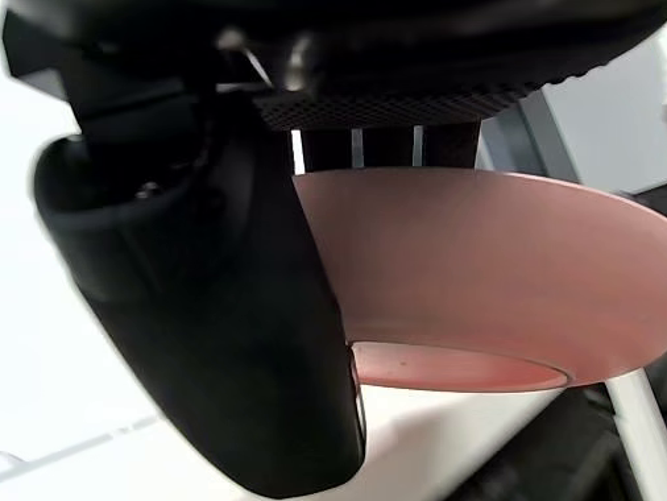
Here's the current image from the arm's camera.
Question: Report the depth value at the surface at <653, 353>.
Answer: 9.4 centimetres

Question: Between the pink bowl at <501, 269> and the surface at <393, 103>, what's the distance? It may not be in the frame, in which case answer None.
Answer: 3.8 centimetres

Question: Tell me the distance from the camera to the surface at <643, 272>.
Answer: 8.3 centimetres

